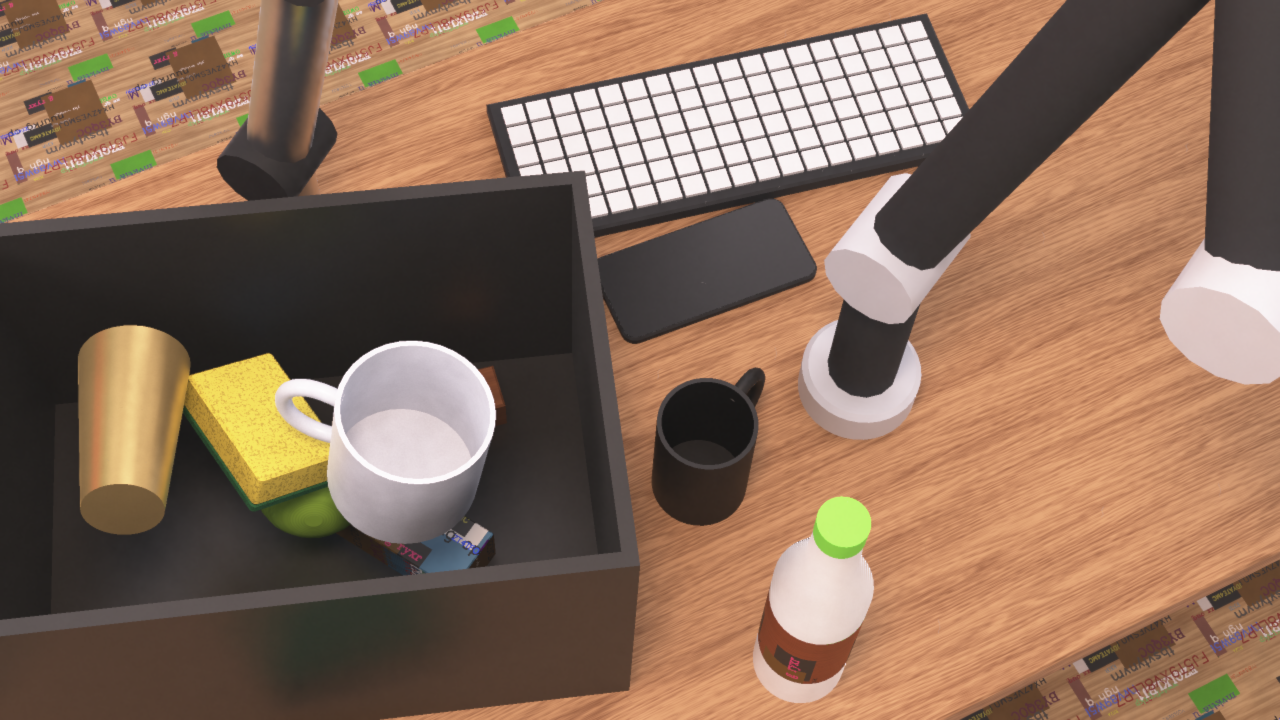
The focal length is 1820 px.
* **depth to point (799,67) (meters):** 1.41
* **farther of point (1133,692) and the phone @ (704,270):** point (1133,692)
* **depth at the cup @ (129,425) (meters):** 1.03
* **closer one (point (219,341), the bottle @ (816,605)):** bottle @ (816,605)
* **the sponge @ (255,432) z-depth (meters):** 1.09
